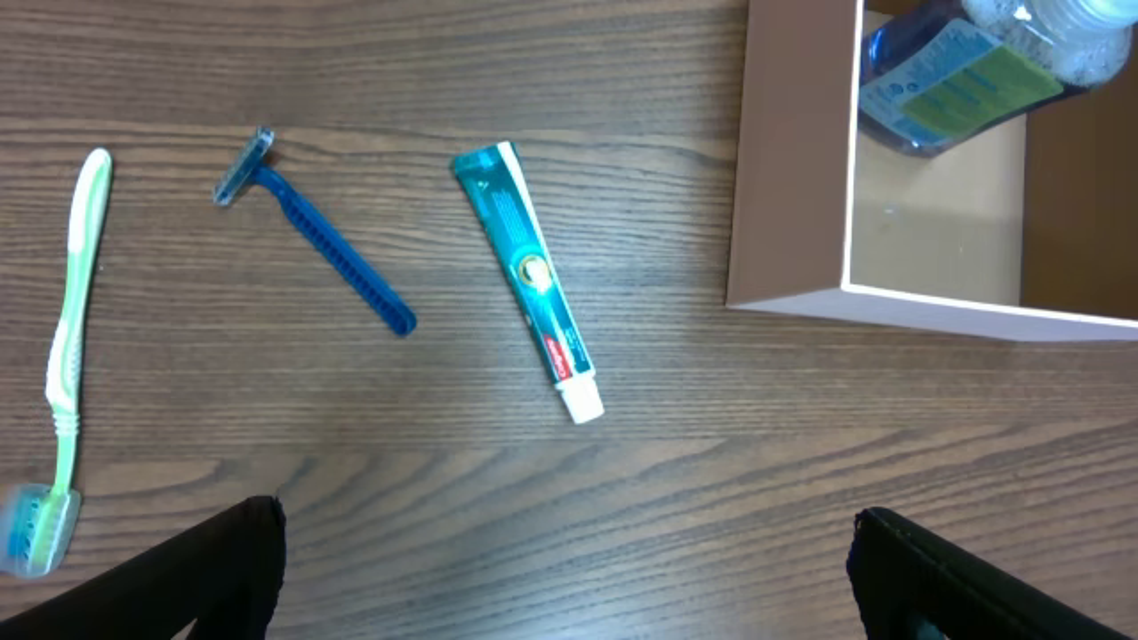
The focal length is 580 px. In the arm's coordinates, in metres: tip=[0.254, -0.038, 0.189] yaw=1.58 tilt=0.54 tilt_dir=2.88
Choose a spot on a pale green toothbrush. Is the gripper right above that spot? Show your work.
Pale green toothbrush: pixel (41, 507)
Going straight down, the gripper lands at: (505, 413)
Offset right in the image: about -0.201 m
Offset up in the image: about -0.039 m
Image right, in the arm's axes = (cos(yaw), sin(yaw)) = (cos(1.58), sin(1.58)) = (-0.009, 1.000)
Image up, in the arm's axes = (-sin(yaw), cos(yaw)) = (-1.000, -0.009)
Move = offset right * image right + offset up * image up = -0.201 * (-0.009, 1.000) + (-0.039) * (-1.000, -0.009) = (0.041, -0.201) m
Target = tip + move = (0.254, -0.038) + (0.041, -0.201) = (0.295, -0.239) m
Length of the move = sqrt(0.041^2 + (-0.201)^2) = 0.205 m
Lined up (within 0.02 m)? 0.205 >= 0.02, so no
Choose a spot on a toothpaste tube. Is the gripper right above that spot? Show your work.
Toothpaste tube: pixel (488, 169)
Going straight down, the gripper lands at: (505, 413)
Offset right in the image: about -0.011 m
Offset up in the image: about 0.121 m
Image right, in the arm's axes = (cos(yaw), sin(yaw)) = (cos(1.58), sin(1.58)) = (-0.009, 1.000)
Image up, in the arm's axes = (-sin(yaw), cos(yaw)) = (-1.000, -0.009)
Move = offset right * image right + offset up * image up = -0.011 * (-0.009, 1.000) + 0.121 * (-1.000, -0.009) = (-0.121, -0.012) m
Target = tip + move = (0.254, -0.038) + (-0.121, -0.012) = (0.133, -0.050) m
Length of the move = sqrt((-0.121)^2 + (-0.012)^2) = 0.122 m
Lined up (within 0.02 m)? 0.122 >= 0.02, so no
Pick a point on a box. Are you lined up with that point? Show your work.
Box: pixel (973, 240)
Going straight down, the gripper lands at: (505, 413)
Offset right in the image: about 0.272 m
Offset up in the image: about 0.100 m
Image right, in the arm's axes = (cos(yaw), sin(yaw)) = (cos(1.58), sin(1.58)) = (-0.009, 1.000)
Image up, in the arm's axes = (-sin(yaw), cos(yaw)) = (-1.000, -0.009)
Move = offset right * image right + offset up * image up = 0.272 * (-0.009, 1.000) + 0.100 * (-1.000, -0.009) = (-0.102, 0.271) m
Target = tip + move = (0.254, -0.038) + (-0.102, 0.271) = (0.152, 0.233) m
Length of the move = sqrt((-0.102)^2 + 0.271^2) = 0.290 m
Lined up (within 0.02 m)? 0.290 >= 0.02, so no
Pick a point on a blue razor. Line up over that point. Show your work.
Blue razor: pixel (251, 171)
Going straight down, the gripper lands at: (505, 413)
Offset right in the image: about -0.121 m
Offset up in the image: about 0.114 m
Image right, in the arm's axes = (cos(yaw), sin(yaw)) = (cos(1.58), sin(1.58)) = (-0.009, 1.000)
Image up, in the arm's axes = (-sin(yaw), cos(yaw)) = (-1.000, -0.009)
Move = offset right * image right + offset up * image up = -0.121 * (-0.009, 1.000) + 0.114 * (-1.000, -0.009) = (-0.113, -0.122) m
Target = tip + move = (0.254, -0.038) + (-0.113, -0.122) = (0.141, -0.160) m
Length of the move = sqrt((-0.113)^2 + (-0.122)^2) = 0.166 m
Already lined up (within 0.02 m)? 0.166 >= 0.02, so no
